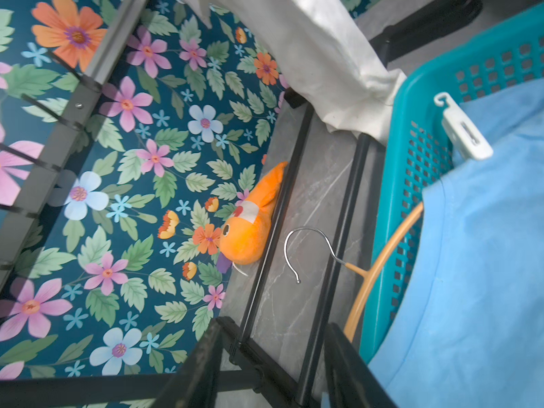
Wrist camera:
> Suppose the white plastic clothespin was the goal and the gripper had been traveling to the left as the camera sees it. Has it stopped short or overshot?
overshot
> If I tell the robot to shift its gripper rightward in the camera frame, will that help it reach the white plastic clothespin?
yes
> Is the blue t-shirt near x=501, y=333 most distant from the right or left edge of the photo?
left
